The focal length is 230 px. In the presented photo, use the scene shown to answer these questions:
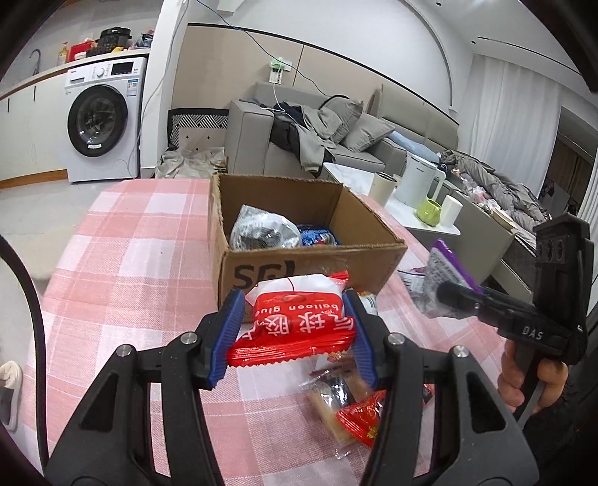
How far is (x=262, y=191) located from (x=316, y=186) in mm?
108

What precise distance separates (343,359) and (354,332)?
0.183m

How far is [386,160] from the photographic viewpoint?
2.143 meters

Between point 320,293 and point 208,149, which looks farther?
point 208,149

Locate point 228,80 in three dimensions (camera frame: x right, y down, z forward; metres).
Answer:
(-0.629, -1.507, 1.796)

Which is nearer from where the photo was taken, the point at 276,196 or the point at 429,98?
the point at 276,196

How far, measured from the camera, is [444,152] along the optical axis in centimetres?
250.4

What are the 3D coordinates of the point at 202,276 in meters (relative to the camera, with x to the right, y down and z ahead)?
(-0.149, 0.066, 0.355)

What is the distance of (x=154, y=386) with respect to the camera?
0.200 metres

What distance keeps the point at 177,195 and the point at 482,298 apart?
631 mm

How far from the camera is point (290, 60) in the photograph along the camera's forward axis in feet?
6.038

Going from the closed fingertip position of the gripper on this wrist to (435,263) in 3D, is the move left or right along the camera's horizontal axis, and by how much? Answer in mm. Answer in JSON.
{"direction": "right", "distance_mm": 148}

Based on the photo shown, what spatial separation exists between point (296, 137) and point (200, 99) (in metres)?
1.124

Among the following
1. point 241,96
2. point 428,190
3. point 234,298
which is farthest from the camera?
point 241,96

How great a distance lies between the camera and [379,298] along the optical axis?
14.94 inches

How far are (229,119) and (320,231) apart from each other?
6.447ft

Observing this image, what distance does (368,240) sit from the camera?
38.8 centimetres

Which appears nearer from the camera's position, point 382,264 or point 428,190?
point 382,264

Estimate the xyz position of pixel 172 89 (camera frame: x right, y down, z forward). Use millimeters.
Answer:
(-1156, -1406, 1659)

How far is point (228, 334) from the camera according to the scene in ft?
0.285

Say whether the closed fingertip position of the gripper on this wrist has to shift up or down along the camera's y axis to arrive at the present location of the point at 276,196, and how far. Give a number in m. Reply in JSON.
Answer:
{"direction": "up", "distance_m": 0.109}

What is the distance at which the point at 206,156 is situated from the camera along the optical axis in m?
2.031

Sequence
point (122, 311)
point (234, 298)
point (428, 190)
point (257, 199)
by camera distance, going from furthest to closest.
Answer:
point (428, 190), point (257, 199), point (122, 311), point (234, 298)

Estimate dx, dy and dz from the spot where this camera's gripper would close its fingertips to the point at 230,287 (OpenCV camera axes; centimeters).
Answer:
(-7.1, 2.4, 12.2)

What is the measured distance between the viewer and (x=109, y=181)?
5.001ft

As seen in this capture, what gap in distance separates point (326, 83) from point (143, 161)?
1.997m

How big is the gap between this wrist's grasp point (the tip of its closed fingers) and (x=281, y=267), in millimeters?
126
